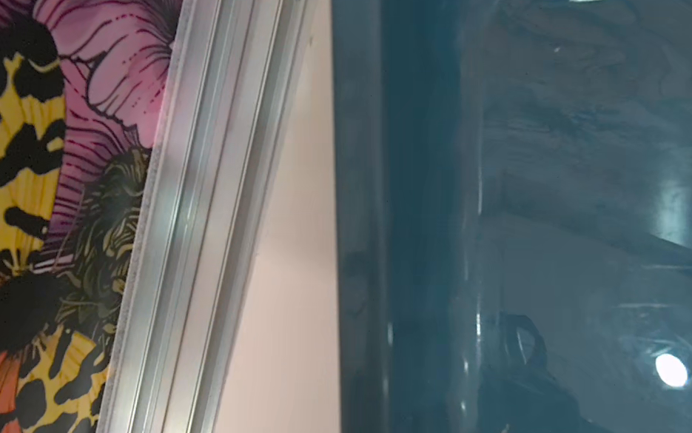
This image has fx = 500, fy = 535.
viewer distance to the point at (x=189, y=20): 220 millimetres
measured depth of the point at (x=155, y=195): 219 millimetres
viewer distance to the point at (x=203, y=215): 196 millimetres
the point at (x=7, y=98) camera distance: 151 millimetres
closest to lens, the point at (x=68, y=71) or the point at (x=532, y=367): The point at (x=532, y=367)
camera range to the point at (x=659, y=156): 120 millimetres
